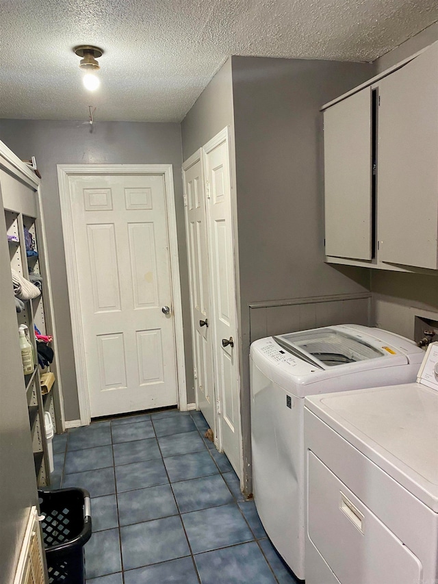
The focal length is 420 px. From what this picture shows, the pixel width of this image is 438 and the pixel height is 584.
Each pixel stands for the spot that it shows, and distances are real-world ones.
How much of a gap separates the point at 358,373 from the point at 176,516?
133cm

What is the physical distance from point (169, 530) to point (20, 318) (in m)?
1.47

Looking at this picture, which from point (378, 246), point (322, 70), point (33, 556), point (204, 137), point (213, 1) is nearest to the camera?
point (33, 556)

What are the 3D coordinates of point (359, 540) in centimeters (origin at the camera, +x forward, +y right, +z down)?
(128, 43, 76)

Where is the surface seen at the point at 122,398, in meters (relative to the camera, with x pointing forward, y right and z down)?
(3.53, -0.82, 0.89)

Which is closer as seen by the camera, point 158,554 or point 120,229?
point 158,554

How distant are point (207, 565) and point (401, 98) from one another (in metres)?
2.19

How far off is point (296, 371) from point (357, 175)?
95 centimetres

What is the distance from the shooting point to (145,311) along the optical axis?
11.4 ft

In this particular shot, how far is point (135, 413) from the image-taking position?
3.58 m

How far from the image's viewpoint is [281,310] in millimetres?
2293

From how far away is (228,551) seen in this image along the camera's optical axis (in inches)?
79.7

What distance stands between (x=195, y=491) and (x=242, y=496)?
0.93 feet

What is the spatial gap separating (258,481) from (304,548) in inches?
18.4

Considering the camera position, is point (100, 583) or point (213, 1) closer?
point (213, 1)

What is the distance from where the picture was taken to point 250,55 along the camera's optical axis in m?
2.08

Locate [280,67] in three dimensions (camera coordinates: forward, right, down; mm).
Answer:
(2137, 313, -1148)

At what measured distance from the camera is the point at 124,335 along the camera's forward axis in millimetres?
3453

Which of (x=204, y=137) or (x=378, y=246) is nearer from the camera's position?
(x=378, y=246)

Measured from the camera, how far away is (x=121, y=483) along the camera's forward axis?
8.57 feet

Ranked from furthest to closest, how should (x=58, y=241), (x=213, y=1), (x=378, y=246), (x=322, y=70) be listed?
(x=58, y=241)
(x=322, y=70)
(x=378, y=246)
(x=213, y=1)

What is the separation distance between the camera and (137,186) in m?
3.31

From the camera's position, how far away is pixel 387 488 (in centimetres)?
114
